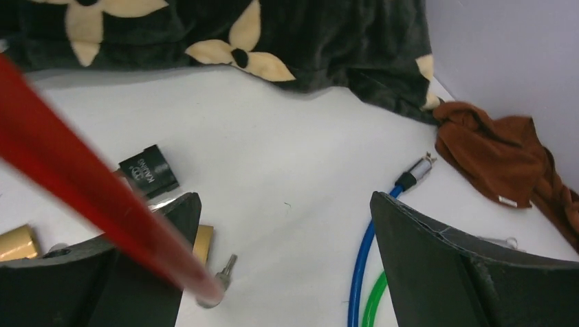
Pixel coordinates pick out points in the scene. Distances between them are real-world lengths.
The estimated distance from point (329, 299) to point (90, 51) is 41.7 cm.
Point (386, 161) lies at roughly 45.1 cm from the camera.
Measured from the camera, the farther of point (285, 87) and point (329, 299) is point (285, 87).
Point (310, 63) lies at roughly 42.5 cm from the camera.
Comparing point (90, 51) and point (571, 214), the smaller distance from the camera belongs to point (90, 51).
